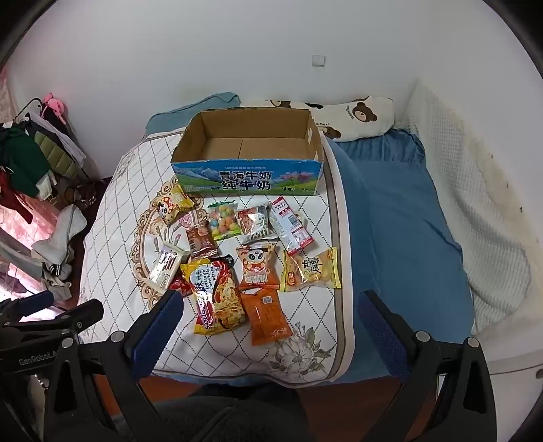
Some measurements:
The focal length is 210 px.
- Tell me: the spot at (261, 157) or the spot at (216, 225), which is nearer the camera?
- The spot at (216, 225).
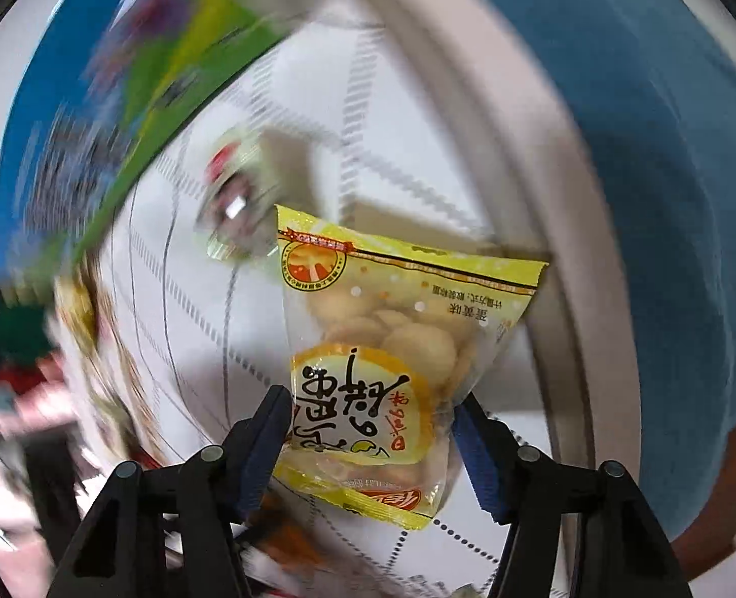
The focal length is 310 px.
- Tell me: the spot at (216, 152) or the spot at (390, 457), which is nearer the camera?
- The spot at (390, 457).
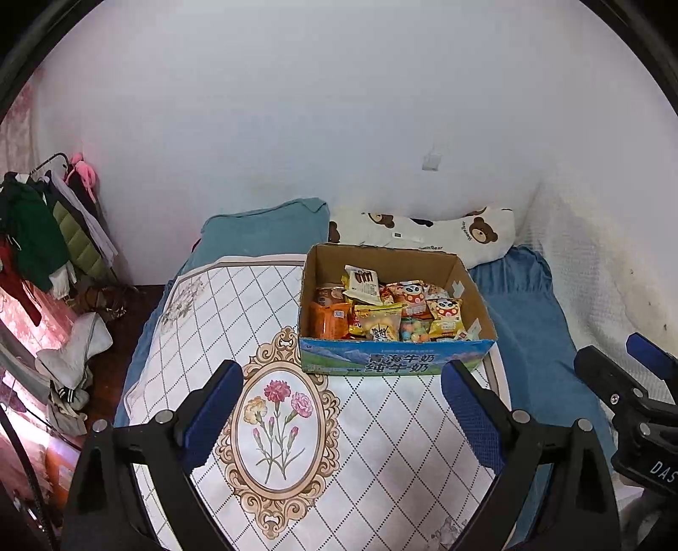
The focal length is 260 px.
- Tell me: the spot at (202, 338) or the spot at (268, 418), which is nearer the camera?
- The spot at (268, 418).
